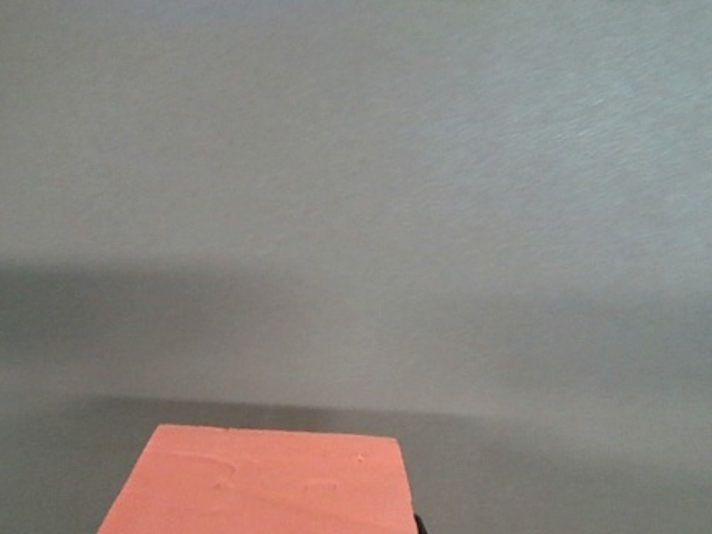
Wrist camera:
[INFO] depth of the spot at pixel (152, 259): 20 cm
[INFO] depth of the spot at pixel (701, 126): 20 cm
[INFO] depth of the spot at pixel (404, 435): 21 cm
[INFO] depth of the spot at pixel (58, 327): 20 cm
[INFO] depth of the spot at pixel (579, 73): 20 cm
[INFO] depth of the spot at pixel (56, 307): 20 cm
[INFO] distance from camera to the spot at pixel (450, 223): 20 cm
